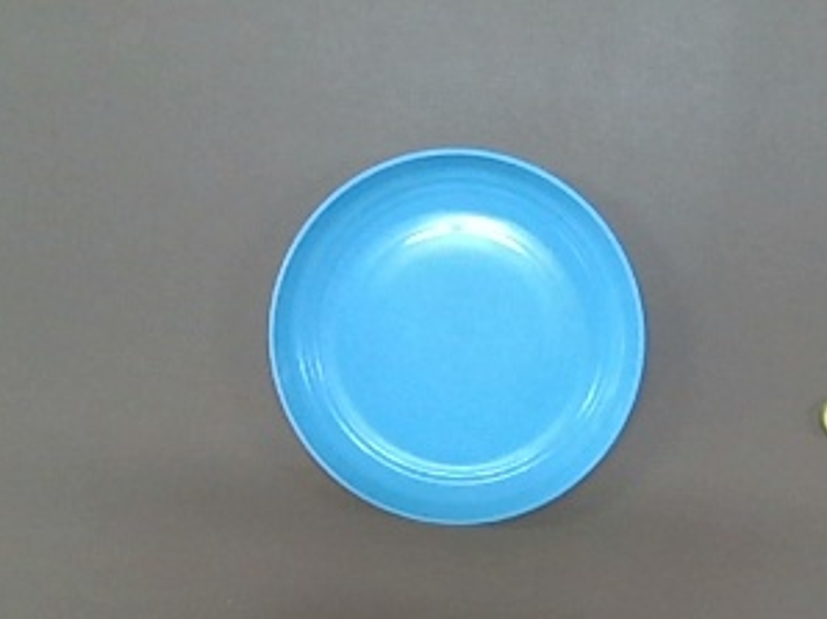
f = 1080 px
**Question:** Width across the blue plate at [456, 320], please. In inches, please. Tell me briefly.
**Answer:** The blue plate at [456, 320] is approximately 7.8 in in width.

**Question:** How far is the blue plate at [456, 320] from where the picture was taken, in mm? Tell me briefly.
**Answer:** The blue plate at [456, 320] is at a depth of 584 mm.

